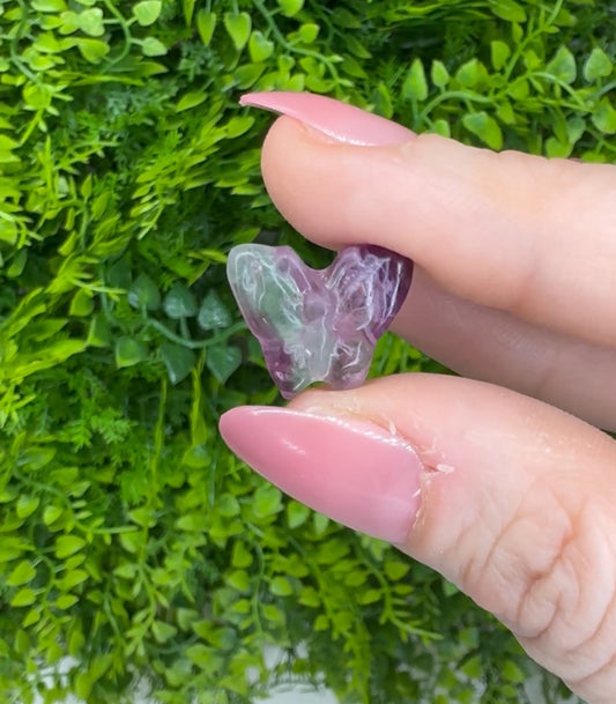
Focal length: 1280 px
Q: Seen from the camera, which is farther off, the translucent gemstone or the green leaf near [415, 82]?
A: the green leaf
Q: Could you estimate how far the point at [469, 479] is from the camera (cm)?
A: 14.8 centimetres
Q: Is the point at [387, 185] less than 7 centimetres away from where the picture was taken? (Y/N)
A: N
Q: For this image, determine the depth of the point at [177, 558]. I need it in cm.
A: 20.3 centimetres
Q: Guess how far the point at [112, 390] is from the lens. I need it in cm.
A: 20.5 centimetres
